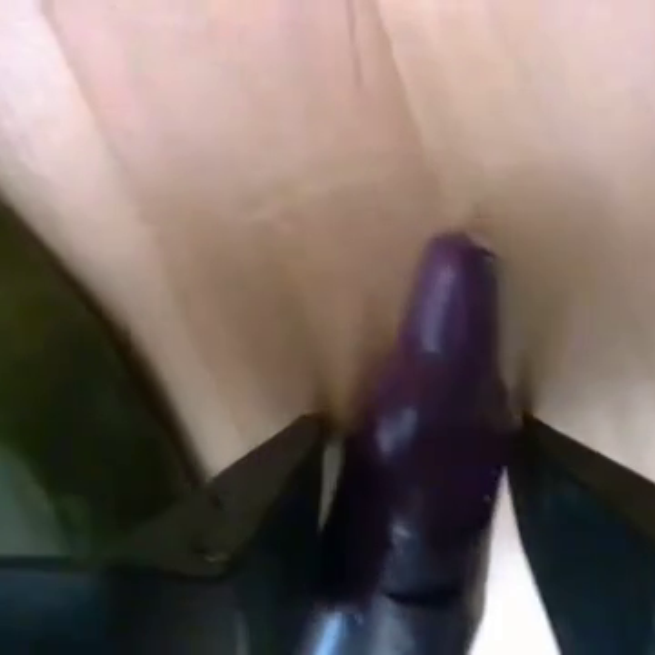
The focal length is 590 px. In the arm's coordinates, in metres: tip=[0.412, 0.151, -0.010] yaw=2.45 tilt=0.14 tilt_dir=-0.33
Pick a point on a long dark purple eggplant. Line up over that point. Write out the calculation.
Long dark purple eggplant: at (432, 419)
Where the gripper would land: (423, 436)
Error right in the picture ≈ 0.002 m
Error up in the picture ≈ 0.017 m
Picture right, in the arm's axes = (cos(yaw), sin(yaw)) = (cos(2.45), sin(2.45)) = (-0.770, 0.638)
Picture up, in the arm's axes = (-sin(yaw), cos(yaw)) = (-0.638, -0.770)
Move = error right × picture right + error up × picture up = 0.002 × (-0.770, 0.638) + 0.017 × (-0.638, -0.770) = (-0.012, -0.012) m
Target = tip + move = (0.412, 0.151) + (-0.012, -0.012) = (0.400, 0.139) m
Distance to move = √((-0.012)² + (-0.012)²) = 0.017 m
Lined up to begin with (within 0.02 m)? 0.017 < 0.02, so yes
